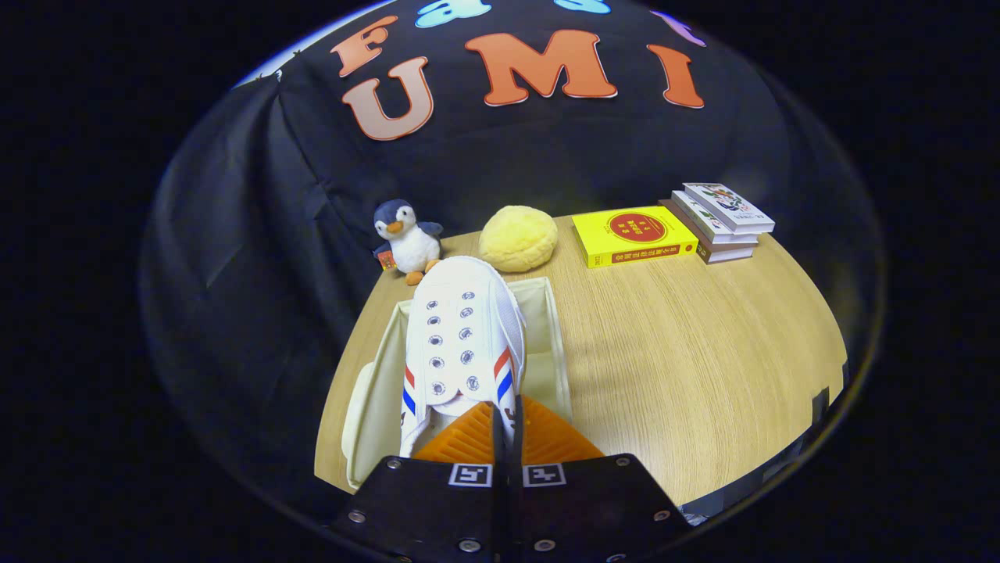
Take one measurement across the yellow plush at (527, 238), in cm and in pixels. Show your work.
Real size ≈ 15.6 cm
Edge pixels: (480, 238), (557, 238)
Size in the image = 557 − 480 = 77 px
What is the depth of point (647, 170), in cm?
60.2
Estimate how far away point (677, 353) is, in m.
0.321
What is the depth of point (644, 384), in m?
0.303
